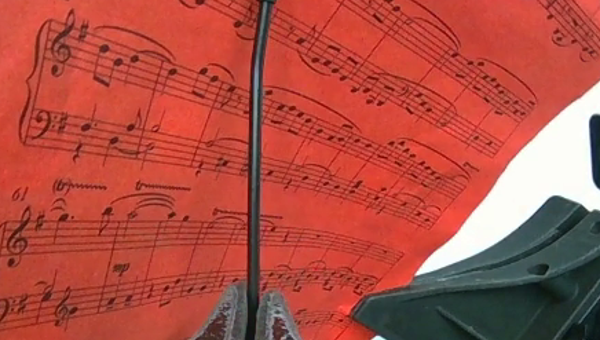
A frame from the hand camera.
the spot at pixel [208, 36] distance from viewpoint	13.4 cm
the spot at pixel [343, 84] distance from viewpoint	17.1 cm
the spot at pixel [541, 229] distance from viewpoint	28.0 cm
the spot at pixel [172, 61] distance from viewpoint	13.0 cm
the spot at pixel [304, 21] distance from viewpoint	15.2 cm
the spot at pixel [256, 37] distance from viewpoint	14.2 cm
